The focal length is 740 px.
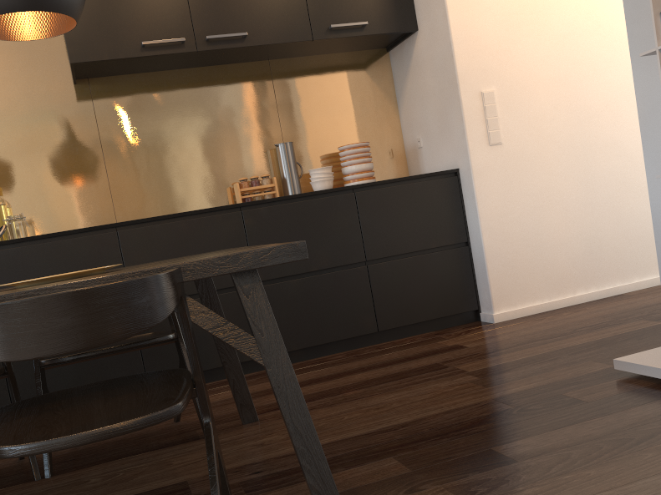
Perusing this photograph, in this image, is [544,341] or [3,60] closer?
[544,341]

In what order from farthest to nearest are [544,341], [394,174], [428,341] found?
1. [394,174]
2. [428,341]
3. [544,341]

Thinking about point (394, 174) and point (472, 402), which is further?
point (394, 174)

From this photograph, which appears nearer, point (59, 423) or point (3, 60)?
point (59, 423)

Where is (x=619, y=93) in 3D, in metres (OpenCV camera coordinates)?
(1.70, -0.91, 4.36)

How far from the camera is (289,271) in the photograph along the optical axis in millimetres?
3916

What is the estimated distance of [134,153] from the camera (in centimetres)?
438

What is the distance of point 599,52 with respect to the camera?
4.33 meters

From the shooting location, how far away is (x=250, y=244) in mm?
3857

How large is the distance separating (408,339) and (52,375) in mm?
1849

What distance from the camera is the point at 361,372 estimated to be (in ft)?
11.2

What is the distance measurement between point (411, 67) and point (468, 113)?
2.20ft

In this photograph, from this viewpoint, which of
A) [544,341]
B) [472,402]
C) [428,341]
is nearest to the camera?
[472,402]

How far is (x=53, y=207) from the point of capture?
13.9 ft

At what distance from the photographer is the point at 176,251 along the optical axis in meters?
3.75

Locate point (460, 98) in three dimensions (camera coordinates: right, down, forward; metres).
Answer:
(0.71, -0.81, 4.07)

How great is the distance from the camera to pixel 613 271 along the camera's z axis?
14.2 feet

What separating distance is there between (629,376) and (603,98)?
2278 millimetres

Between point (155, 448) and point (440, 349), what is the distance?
5.02ft

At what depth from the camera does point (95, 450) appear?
112 inches

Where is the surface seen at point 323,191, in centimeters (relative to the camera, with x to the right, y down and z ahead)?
(-4, -30, 397)

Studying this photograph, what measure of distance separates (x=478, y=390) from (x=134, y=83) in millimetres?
2803

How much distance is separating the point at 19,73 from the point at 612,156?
3417 millimetres
